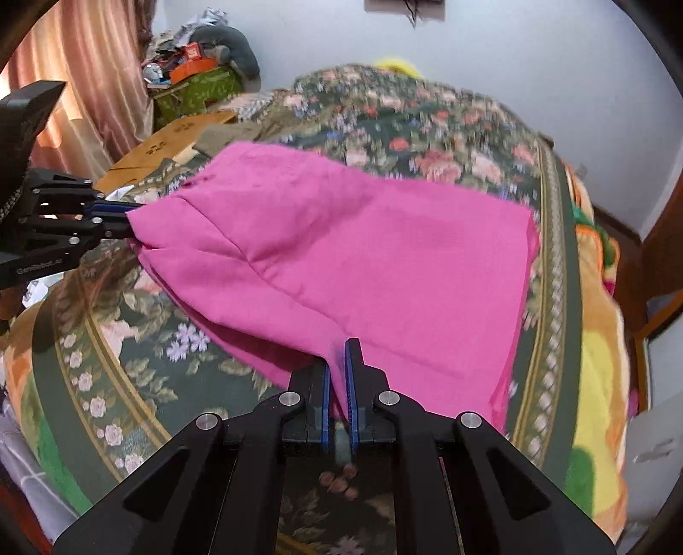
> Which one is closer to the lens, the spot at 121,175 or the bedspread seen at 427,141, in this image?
the bedspread seen at 427,141
